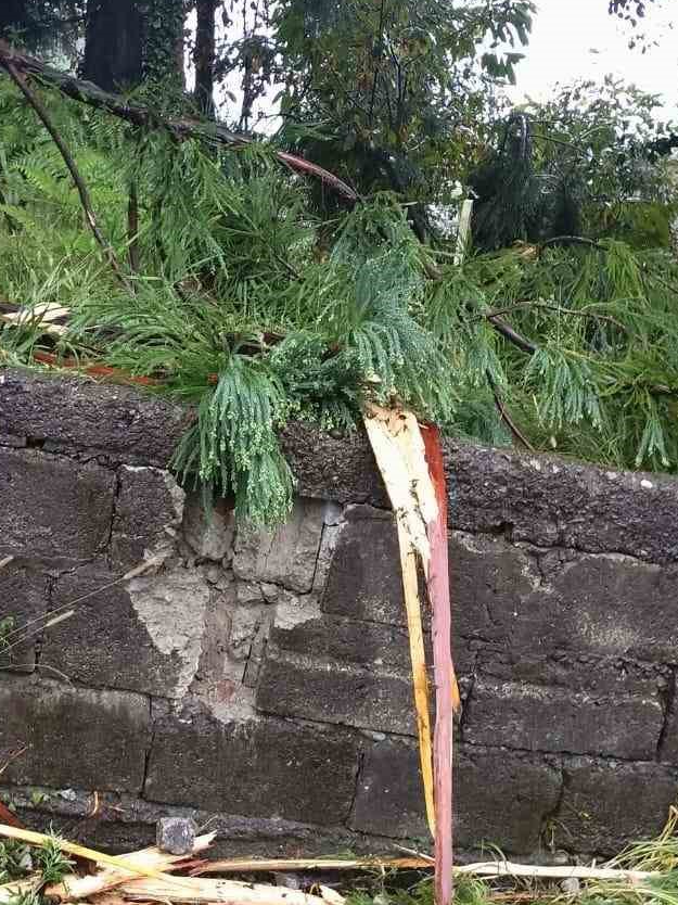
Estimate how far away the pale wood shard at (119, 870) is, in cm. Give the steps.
Edges: (46, 891), (214, 838)
Actual span ≈ 37.0 cm
Apparent span = √((214 - 46)² + (891 - 838)²) = 176 px
Focal length ≈ 1170 px
Depth = focal length · actual span / apparent span = 1170 · 37.0 / 176 = 246.0 cm
